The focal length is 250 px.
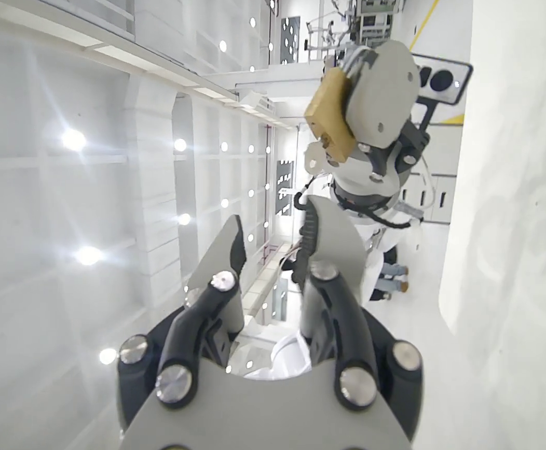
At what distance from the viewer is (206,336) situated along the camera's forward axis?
7.3cm

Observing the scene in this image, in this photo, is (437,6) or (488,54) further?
(437,6)

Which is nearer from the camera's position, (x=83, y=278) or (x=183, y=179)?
(x=83, y=278)

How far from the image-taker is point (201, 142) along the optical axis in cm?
443.8

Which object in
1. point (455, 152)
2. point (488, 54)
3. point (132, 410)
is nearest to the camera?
point (132, 410)

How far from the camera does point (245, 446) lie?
4.8 cm

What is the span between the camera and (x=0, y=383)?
2231mm

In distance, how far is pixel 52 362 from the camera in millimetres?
2676

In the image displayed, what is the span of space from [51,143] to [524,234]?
359.1cm

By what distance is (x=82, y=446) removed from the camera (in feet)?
9.625

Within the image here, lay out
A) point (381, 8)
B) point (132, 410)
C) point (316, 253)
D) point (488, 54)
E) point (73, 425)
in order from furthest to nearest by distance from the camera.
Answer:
1. point (381, 8)
2. point (73, 425)
3. point (488, 54)
4. point (316, 253)
5. point (132, 410)

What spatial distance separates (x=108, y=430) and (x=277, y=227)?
5.020 m

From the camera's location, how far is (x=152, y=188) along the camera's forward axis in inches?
140.24

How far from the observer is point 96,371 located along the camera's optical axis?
10.284ft

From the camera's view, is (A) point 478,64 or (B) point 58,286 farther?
(B) point 58,286

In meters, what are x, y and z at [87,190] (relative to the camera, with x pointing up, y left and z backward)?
(0.427, 2.284, -2.851)

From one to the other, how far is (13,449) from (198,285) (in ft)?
14.369

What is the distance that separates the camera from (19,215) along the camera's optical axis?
230.4cm

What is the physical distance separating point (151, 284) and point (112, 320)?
2.292 ft

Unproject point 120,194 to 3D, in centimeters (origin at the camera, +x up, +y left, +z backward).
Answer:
(42.0, 208.4, -322.8)

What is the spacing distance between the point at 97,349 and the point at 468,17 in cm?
528.7

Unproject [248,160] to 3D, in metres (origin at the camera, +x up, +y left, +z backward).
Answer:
(1.612, 0.566, -6.081)
